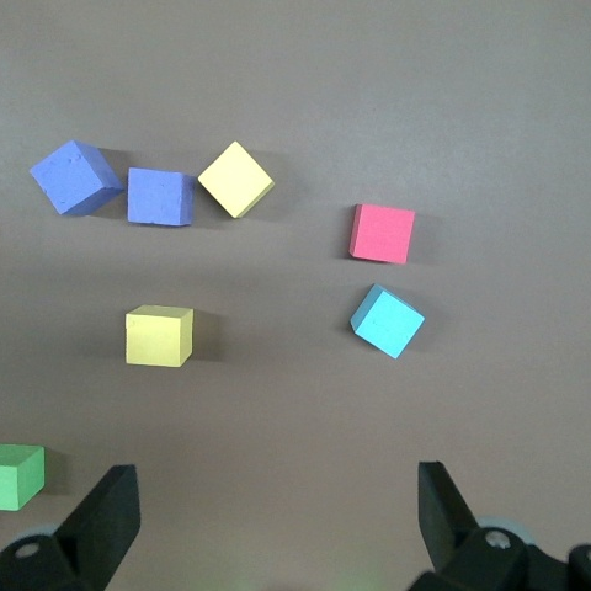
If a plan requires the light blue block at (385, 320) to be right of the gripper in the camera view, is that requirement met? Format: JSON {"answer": "yes"}
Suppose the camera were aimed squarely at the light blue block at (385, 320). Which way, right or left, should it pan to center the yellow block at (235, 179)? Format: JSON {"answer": "left"}
